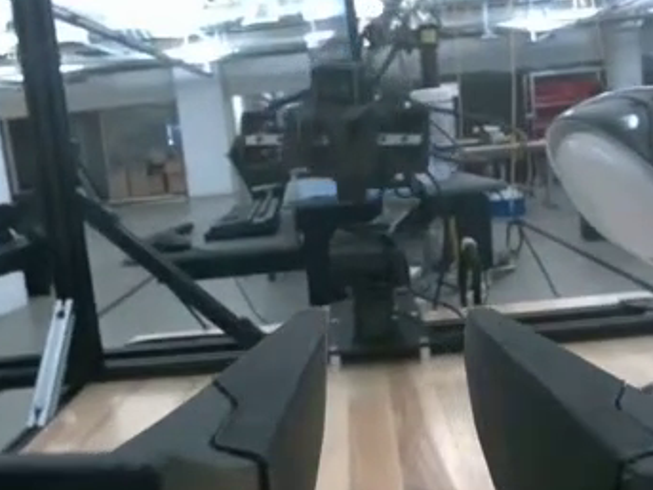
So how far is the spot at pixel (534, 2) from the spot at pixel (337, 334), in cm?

448.6

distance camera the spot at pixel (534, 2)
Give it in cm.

452.0

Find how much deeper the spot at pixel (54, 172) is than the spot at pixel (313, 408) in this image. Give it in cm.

62.8

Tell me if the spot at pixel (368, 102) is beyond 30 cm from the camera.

Yes.

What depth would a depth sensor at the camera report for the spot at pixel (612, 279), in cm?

329.0

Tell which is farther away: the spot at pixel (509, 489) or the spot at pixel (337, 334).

spot at pixel (337, 334)

